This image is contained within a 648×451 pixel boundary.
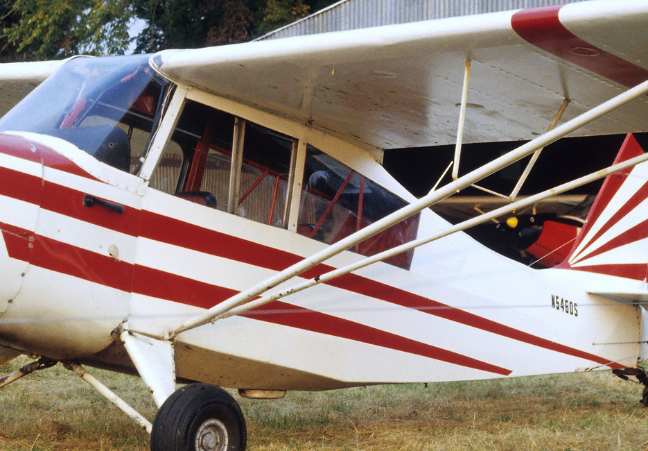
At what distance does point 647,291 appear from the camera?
24.7 ft

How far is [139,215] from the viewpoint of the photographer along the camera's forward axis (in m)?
4.57

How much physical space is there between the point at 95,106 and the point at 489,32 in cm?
199

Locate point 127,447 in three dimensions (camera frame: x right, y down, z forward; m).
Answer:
(-1.09, 1.23, 4.97)

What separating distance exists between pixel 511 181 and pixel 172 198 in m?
18.7

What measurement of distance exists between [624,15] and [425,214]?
2.27 m

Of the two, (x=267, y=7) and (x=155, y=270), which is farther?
(x=267, y=7)

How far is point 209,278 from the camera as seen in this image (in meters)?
4.88

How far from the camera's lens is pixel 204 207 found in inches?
192

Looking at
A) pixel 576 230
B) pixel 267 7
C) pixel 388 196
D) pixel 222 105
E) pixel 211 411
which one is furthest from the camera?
pixel 267 7

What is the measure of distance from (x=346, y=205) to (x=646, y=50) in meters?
1.99

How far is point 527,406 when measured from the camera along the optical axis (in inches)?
295

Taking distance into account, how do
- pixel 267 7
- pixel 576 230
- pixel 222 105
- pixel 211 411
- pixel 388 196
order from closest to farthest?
pixel 211 411
pixel 222 105
pixel 388 196
pixel 576 230
pixel 267 7

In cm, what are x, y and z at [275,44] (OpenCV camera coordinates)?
(-25, -93, 472)

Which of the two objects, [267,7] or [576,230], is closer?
[576,230]

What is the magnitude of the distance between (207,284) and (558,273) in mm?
3519

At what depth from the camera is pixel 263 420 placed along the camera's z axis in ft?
21.0

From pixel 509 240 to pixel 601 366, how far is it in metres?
11.8

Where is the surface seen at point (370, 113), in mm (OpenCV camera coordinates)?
(279, -681, 5595)

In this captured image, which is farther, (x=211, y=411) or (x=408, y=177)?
(x=408, y=177)

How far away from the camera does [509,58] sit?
4830 millimetres

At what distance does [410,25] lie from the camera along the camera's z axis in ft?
15.3

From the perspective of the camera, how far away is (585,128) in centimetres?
579
